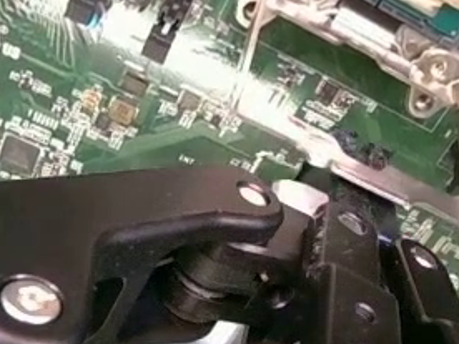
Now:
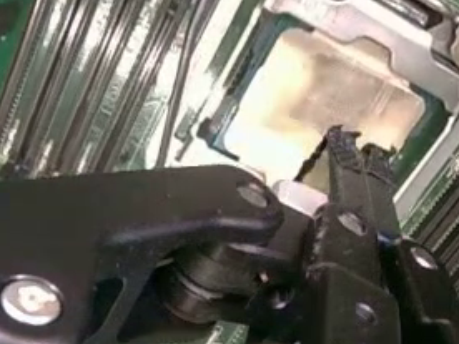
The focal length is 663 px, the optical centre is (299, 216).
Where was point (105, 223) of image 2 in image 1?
on the gripper
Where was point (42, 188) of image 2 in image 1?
on the gripper
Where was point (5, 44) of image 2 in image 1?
out of view
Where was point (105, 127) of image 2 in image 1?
out of view
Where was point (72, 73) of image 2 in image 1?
out of view
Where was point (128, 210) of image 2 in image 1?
on the gripper
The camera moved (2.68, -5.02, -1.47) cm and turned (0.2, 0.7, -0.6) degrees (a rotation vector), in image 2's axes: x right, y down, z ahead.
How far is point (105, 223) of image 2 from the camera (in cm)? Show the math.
Same point in image 1: it moves with the camera, so can't triangulate
Depth ≈ 8.7 cm
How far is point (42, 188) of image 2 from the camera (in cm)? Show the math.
Same point in image 1: it moves with the camera, so can't triangulate
Depth ≈ 8.6 cm
